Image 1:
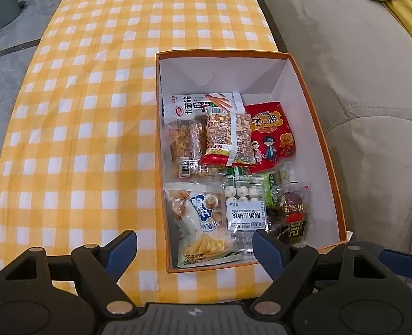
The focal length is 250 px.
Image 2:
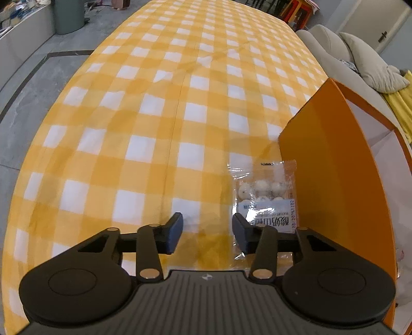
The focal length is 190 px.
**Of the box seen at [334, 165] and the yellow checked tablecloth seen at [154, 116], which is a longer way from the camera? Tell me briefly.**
Looks like the yellow checked tablecloth.

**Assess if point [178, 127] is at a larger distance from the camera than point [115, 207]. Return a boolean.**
true

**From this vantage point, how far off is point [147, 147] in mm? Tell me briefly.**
I'd say 188 mm.

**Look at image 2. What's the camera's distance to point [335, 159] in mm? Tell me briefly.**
Roughly 142 mm.

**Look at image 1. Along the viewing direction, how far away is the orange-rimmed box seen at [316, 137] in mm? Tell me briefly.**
Maybe 321 mm.

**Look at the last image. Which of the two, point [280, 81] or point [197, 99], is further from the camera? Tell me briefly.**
point [280, 81]

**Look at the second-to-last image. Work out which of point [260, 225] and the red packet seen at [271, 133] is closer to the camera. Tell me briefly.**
Point [260, 225], it seems.

